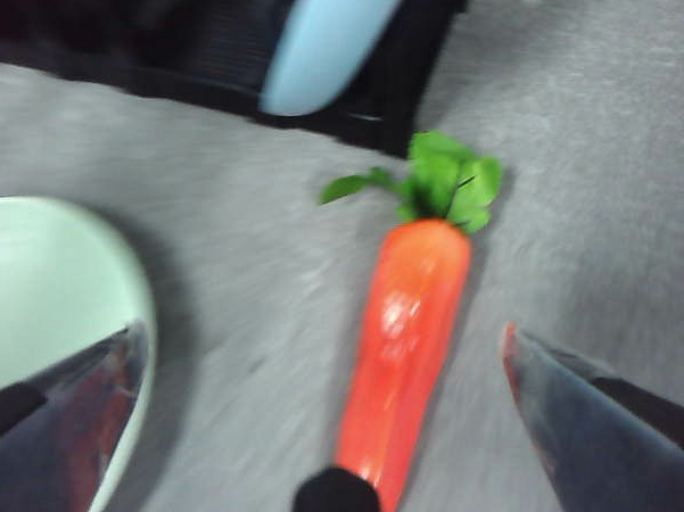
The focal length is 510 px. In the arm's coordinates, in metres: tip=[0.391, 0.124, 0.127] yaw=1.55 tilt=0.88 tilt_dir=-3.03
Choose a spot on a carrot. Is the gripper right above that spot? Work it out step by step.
Carrot: at (410, 343)
Going straight down, the gripper lands at: (356, 395)
Error right in the image ≈ 0.022 m
Error up in the image ≈ 0.017 m
Image right, in the arm's axes = (cos(yaw), sin(yaw)) = (cos(1.55), sin(1.55)) = (0.021, 1.000)
Image up, in the arm's axes = (-sin(yaw), cos(yaw)) = (-1.000, 0.021)
Move = error right × image right + error up × image up = 0.022 × (0.021, 1.000) + 0.017 × (-1.000, 0.021) = (-0.017, 0.022) m
Target = tip + move = (0.391, 0.124) + (-0.017, 0.022) = (0.374, 0.146) m
Length of the move = √((-0.017)² + 0.022²) = 0.028 m
Lined up (within 0.02 m)? 0.028 ≥ 0.02, so no
